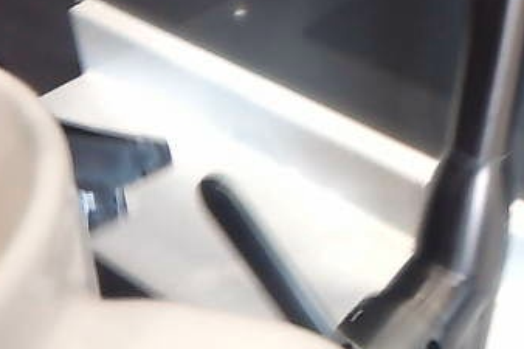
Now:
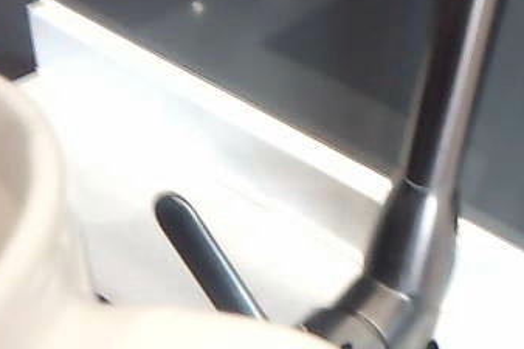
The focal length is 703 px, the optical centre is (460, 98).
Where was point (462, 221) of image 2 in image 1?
[516, 200]
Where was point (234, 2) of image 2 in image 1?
out of view
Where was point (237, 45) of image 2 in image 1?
[280, 37]
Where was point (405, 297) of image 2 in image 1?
[459, 278]
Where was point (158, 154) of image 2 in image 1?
[209, 147]
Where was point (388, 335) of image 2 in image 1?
[443, 321]
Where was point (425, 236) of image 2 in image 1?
[477, 212]
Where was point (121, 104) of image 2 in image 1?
[170, 100]
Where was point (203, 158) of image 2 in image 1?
[253, 150]
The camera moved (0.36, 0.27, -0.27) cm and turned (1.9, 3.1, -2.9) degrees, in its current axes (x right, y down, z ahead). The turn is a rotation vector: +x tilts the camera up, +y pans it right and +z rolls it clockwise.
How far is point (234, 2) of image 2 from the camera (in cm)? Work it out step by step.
Match in image 1: out of view, so can't triangulate
Depth ≈ 38.3 cm
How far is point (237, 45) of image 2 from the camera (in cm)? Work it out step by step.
Match in image 1: (280, 37)
Lens distortion: small
With the camera's turn undone = (280, 37) rotated by (-1.9, -3.1, 2.9) degrees = (242, 50)
Disparity in x = 242 - 237 = 5 px, too small to triangulate
Depth ≈ 40.3 cm
